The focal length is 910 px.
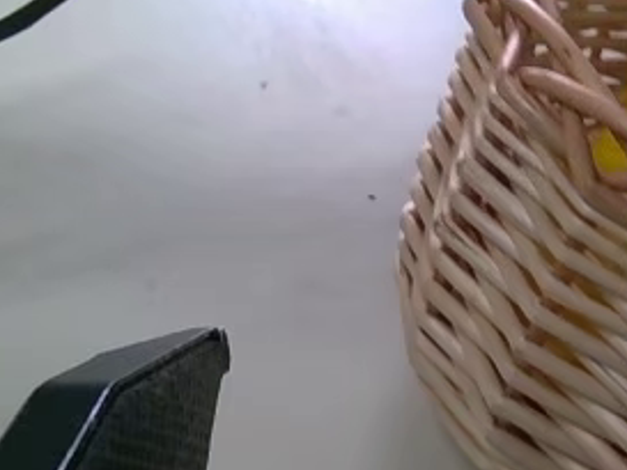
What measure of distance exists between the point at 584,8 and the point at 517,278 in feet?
0.36

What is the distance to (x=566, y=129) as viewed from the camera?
0.16m

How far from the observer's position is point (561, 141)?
6.57 inches

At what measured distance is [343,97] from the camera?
1.120 feet

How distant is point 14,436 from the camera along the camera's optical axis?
2.86 inches

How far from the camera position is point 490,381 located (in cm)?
19.8

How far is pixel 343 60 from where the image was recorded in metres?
0.36

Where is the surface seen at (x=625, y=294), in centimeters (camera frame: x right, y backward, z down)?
(5.7, -16.0, 1.1)

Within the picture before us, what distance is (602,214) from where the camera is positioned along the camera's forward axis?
0.516ft

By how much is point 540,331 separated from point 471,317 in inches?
0.94

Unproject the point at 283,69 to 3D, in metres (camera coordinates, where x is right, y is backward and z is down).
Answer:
(-0.010, -0.353, -0.062)

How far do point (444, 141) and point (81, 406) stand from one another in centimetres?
16.2

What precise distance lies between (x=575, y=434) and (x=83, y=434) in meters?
0.14

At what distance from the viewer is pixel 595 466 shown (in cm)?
18.1

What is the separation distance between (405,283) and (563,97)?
87 millimetres

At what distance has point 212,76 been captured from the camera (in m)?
0.35

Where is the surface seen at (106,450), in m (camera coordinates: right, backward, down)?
(-0.016, -0.072, 0.017)
